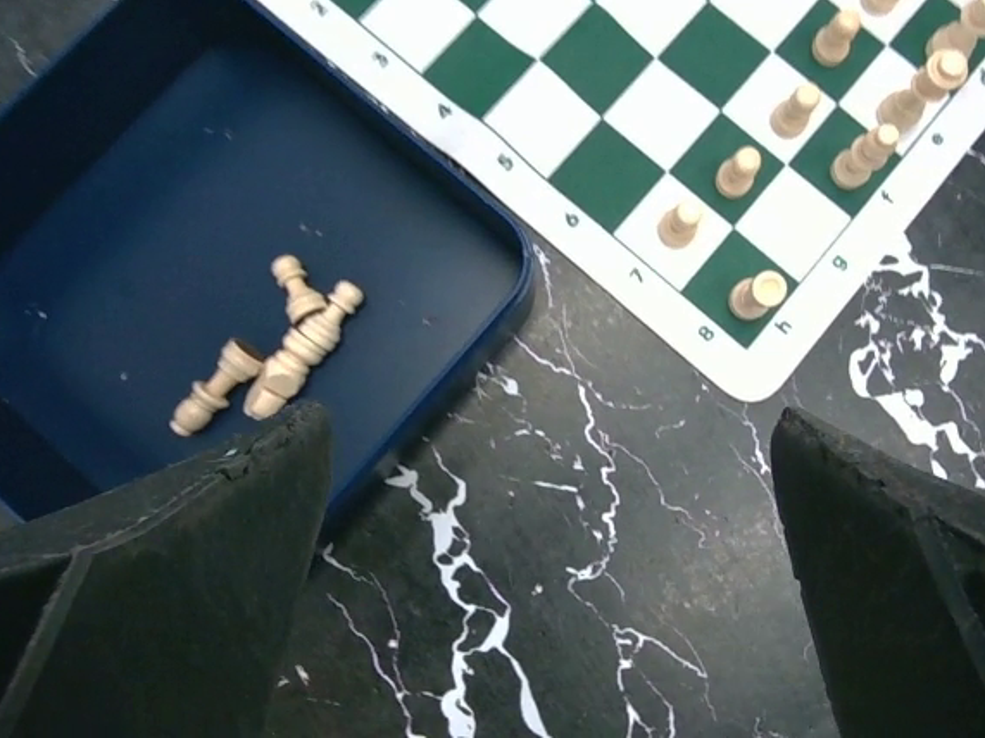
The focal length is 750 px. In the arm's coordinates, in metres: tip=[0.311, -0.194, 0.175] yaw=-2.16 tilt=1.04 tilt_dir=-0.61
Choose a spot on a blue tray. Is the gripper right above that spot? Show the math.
Blue tray: pixel (54, 290)
Going straight down, the gripper lands at: (540, 436)
Offset right in the image ≈ -0.203 m
Offset up in the image ≈ 0.059 m
Image right, in the arm's axes = (cos(yaw), sin(yaw)) = (cos(-2.16), sin(-2.16)) = (-0.556, -0.831)
Image up, in the arm's axes = (-sin(yaw), cos(yaw)) = (0.831, -0.556)
Move = offset right * image right + offset up * image up = -0.203 * (-0.556, -0.831) + 0.059 * (0.831, -0.556) = (0.162, 0.136) m
Target = tip + move = (0.311, -0.194) + (0.162, 0.136) = (0.473, -0.058) m
Length of the move = sqrt(0.162^2 + 0.136^2) = 0.212 m
Lined up (within 0.02 m)? 0.212 >= 0.02, so no
